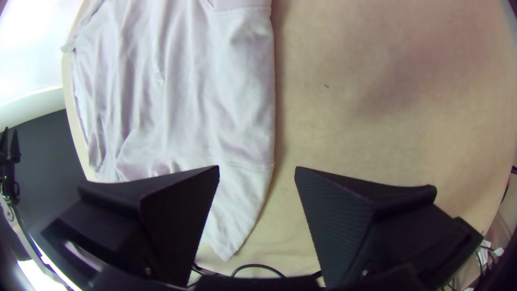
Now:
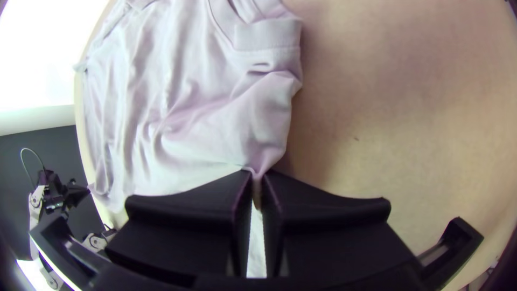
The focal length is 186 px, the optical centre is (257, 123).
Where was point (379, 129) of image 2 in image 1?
[347, 77]
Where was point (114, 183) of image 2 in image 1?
[106, 156]
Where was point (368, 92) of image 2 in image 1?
[336, 45]
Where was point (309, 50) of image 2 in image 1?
[283, 9]
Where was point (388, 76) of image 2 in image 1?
[355, 32]
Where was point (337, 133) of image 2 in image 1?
[309, 80]
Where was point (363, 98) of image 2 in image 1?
[331, 50]
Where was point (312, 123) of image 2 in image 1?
[285, 72]
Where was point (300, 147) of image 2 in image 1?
[276, 94]
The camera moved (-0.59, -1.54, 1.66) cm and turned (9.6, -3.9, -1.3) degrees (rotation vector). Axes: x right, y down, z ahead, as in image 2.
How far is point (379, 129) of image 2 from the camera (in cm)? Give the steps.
Match in image 1: (347, 77)
Lens distortion: too large to triangulate
Estimated depth ≈ 10.4 cm
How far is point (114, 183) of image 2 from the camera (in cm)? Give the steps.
Match in image 1: (106, 156)
Lens distortion: too large to triangulate
Estimated depth ≈ 28.0 cm
